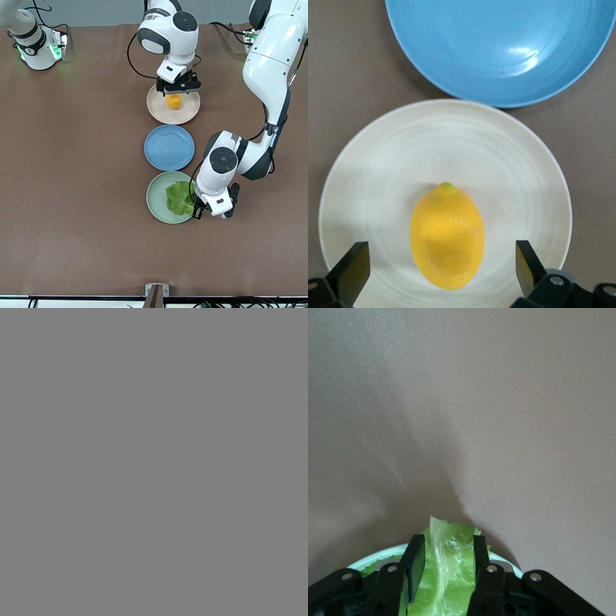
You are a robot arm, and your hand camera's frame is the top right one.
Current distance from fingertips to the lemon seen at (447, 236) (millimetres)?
23
